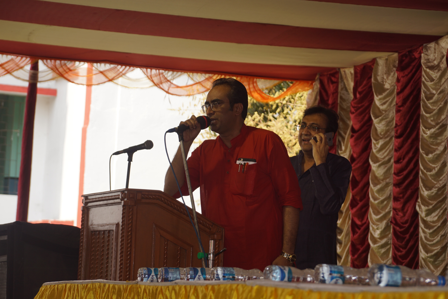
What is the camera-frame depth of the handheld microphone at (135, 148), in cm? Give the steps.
Edges: (112, 154), (151, 140)
Physical size across the view ~ 20.0 cm
Apparent size = sqrt((151 - 112)**2 + (154 - 140)**2) = 41 px
Focal length ~ 1580 px
Distance = focal length * physical size / apparent size = 1580 * 20.0 / 41 = 770.7 cm
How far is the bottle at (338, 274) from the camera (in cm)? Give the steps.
Edges: (314, 272), (368, 278)
Physical size across the view ~ 17.3 cm
Apparent size = sqrt((368 - 314)**2 + (278 - 272)**2) = 54 px
Distance = focal length * physical size / apparent size = 1580 * 17.3 / 54 = 506.2 cm
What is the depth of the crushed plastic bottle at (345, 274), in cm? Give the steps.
Edges: (314, 272), (368, 277)
Physical size across the view ~ 17.3 cm
Apparent size = sqrt((368 - 314)**2 + (277 - 272)**2) = 54 px
Distance = focal length * physical size / apparent size = 1580 * 17.3 / 54 = 506.2 cm
